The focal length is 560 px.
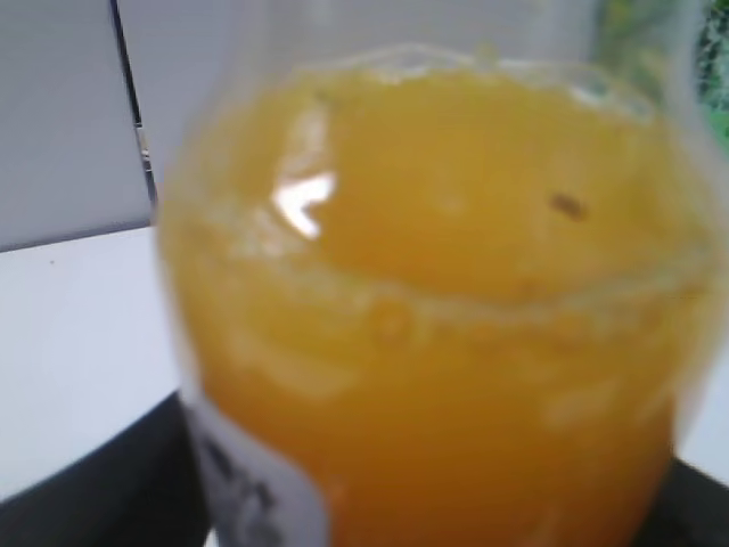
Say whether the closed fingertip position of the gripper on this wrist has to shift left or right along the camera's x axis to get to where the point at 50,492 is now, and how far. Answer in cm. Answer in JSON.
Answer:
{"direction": "left", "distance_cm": 4.3}

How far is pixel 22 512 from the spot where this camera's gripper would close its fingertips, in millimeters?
69

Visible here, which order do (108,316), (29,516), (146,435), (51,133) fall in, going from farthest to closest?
(51,133) → (108,316) → (146,435) → (29,516)

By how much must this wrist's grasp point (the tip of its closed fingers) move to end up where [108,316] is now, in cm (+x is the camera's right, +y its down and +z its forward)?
(-9.4, -1.2, 7.9)

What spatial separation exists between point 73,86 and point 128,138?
31 mm

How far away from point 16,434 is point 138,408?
3.1 centimetres

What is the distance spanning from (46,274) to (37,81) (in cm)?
8.6

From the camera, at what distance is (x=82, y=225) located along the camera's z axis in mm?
268

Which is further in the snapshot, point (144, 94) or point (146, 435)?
point (144, 94)

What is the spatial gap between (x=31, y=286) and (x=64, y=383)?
2.32 inches

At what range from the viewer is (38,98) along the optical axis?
0.800ft

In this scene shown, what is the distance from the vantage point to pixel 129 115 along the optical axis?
0.868 ft

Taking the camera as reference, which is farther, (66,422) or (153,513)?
(66,422)

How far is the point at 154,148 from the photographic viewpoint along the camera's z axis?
0.897 feet

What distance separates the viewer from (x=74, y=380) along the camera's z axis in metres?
0.171

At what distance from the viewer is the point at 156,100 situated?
10.42 inches

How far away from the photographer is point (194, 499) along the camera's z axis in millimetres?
98

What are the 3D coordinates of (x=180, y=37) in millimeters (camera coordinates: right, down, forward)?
(-84, -99, 253)

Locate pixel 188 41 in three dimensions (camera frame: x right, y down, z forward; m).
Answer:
(-0.081, -0.098, 0.256)

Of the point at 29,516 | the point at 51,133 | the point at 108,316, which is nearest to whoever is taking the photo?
the point at 29,516

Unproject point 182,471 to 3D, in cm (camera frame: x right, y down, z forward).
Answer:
(-3.0, 3.5, 9.2)

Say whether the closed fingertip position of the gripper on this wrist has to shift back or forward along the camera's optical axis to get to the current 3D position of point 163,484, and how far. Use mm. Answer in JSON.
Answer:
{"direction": "back", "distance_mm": 35}

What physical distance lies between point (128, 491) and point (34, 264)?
7.11 inches

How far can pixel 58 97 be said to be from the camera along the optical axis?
0.810 ft

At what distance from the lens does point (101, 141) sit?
10.33 inches

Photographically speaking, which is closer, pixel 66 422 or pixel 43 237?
pixel 66 422

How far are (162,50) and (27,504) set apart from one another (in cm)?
22.7
